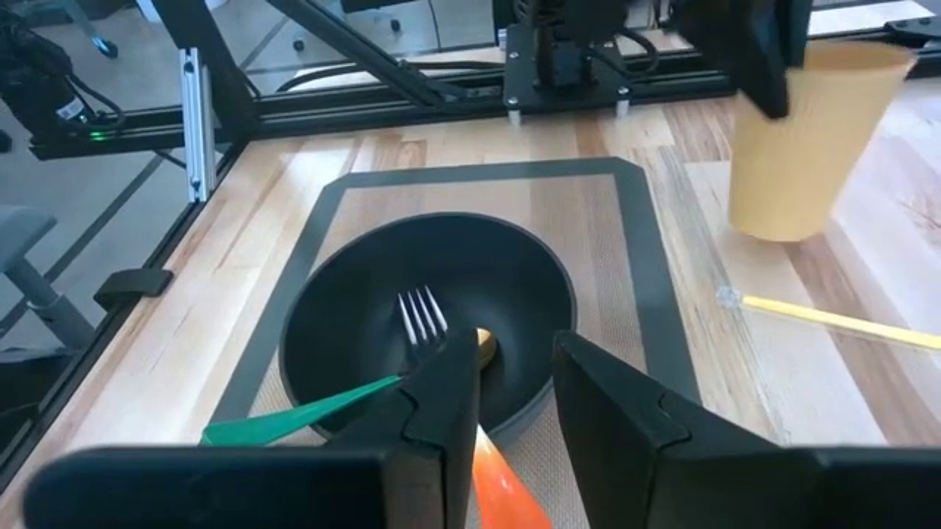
Input: So if I just push forward from here, do I pass within 3 centimeters of the bowl seen at 491,272?
Output: No.
Input: So if I just push forward from here, do I pass within 5 centimeters of the orange-tipped utensil seen at 505,498?
Output: No.
Input: So if I just push forward from here, do I pass within 5 centimeters of the fork seen at 422,318?
Output: No.
Input: How far ahead of your fingertips is the fork seen at 422,318, counting only the way the gripper faces? Give it in cm. Number only.
Output: 17
Input: Which is closest to the pincers, the cup seen at 796,153 or the yellow stick seen at 909,337?
Output: cup
Input: To grab the green-handled spoon seen at 259,431, do I steer left or right?
Output: left
Input: How far in front of the tool tip does the orange-tipped utensil seen at 505,498 sit along the gripper's pointing direction, ignoring sideways offset? Give it in cm. Number only.
Output: 2
Input: How much does the wrist need to advance for the fingertips to be even with the bowl seen at 491,272? Give it in cm. Number only.
Output: 18
